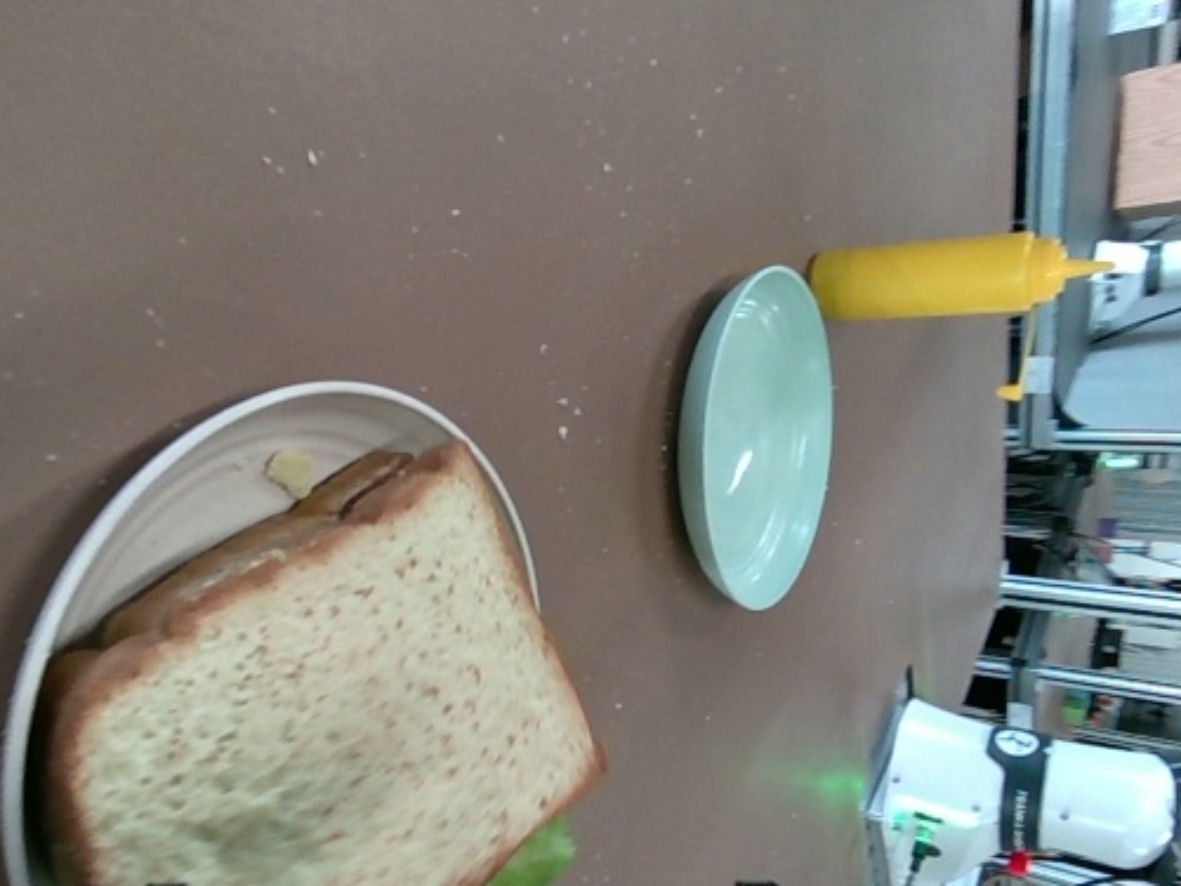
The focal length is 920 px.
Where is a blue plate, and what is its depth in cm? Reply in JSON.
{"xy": [755, 427], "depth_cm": 55.5}
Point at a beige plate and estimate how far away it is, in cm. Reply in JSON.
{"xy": [203, 488], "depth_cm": 24.8}
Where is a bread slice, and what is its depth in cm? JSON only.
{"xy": [340, 729], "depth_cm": 23.6}
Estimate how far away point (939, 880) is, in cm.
96.1
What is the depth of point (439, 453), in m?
0.266
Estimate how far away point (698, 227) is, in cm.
48.2
